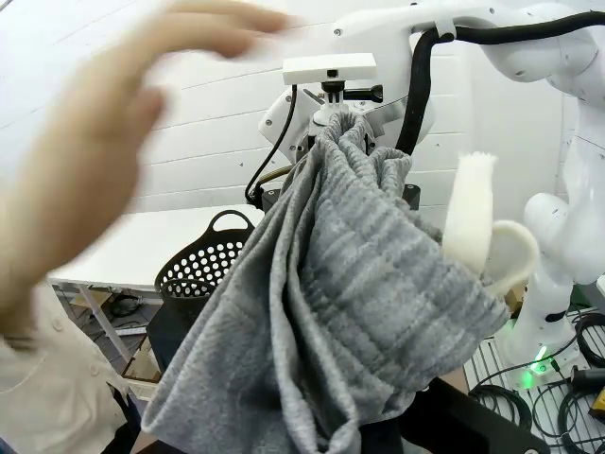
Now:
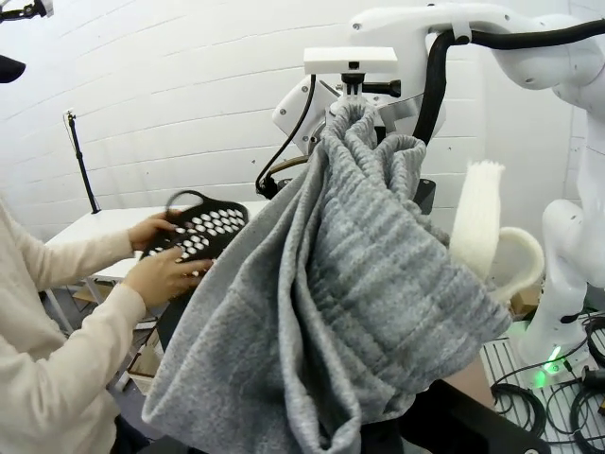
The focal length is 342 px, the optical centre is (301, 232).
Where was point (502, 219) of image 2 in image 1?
[494, 214]
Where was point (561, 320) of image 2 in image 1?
[546, 318]
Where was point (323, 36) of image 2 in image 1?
[307, 37]
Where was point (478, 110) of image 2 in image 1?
[466, 106]
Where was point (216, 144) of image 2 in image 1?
[204, 148]
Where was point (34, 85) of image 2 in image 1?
[27, 93]
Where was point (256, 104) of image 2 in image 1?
[242, 107]
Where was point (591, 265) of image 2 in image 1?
[573, 261]
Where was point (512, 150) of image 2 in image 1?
[502, 146]
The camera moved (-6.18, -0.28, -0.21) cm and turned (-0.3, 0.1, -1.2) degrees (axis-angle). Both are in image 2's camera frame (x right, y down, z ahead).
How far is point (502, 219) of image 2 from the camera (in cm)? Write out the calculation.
In image 1: (494, 214)
Lens distortion: too large to triangulate
Depth: about 167.3 cm
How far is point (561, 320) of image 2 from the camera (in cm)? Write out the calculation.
In image 1: (546, 318)
Lens distortion: too large to triangulate
Depth: about 60.0 cm
